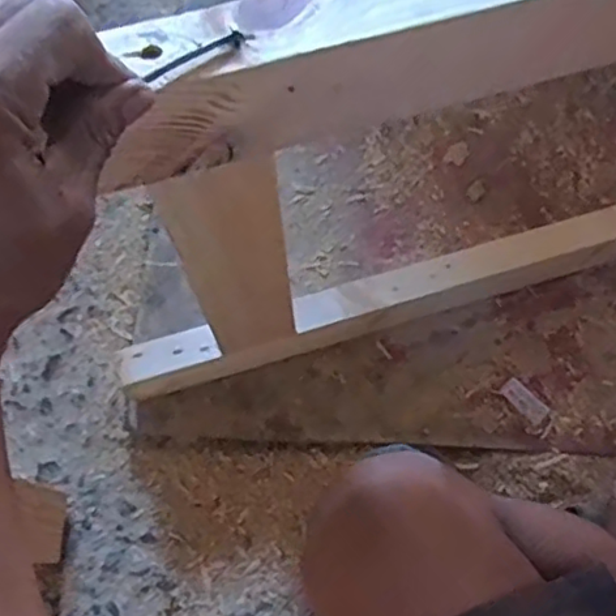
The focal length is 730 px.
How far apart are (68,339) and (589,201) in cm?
55.2

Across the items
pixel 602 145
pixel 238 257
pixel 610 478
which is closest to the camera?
pixel 238 257

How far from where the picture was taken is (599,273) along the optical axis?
2.371 feet

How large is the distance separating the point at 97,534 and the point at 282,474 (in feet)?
0.580

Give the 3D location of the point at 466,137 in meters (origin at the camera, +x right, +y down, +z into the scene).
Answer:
(0.173, -0.178, 0.794)

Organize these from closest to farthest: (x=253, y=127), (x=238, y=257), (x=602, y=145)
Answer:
(x=253, y=127), (x=238, y=257), (x=602, y=145)

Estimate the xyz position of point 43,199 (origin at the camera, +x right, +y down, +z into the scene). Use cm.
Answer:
(-9.3, -3.7, 27.2)

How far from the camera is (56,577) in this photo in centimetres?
63.7

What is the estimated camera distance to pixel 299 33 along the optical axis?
0.330 metres

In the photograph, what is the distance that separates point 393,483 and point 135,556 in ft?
1.108

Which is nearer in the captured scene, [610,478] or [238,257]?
[238,257]

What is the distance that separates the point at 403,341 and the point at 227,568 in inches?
10.62

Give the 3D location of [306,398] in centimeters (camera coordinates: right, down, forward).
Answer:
(0.0, 8.9, 68.6)

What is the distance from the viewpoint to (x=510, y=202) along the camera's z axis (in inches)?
29.97

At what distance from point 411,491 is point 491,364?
0.311 meters

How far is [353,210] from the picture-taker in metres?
0.768

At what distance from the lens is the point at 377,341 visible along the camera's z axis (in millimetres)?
707

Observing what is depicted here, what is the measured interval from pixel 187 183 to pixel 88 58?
0.361ft

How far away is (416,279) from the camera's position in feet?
2.154

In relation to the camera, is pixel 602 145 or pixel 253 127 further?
pixel 602 145

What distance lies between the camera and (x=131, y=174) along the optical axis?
0.369 meters

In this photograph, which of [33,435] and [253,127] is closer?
[253,127]

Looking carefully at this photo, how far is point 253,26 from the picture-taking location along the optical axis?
33.2cm
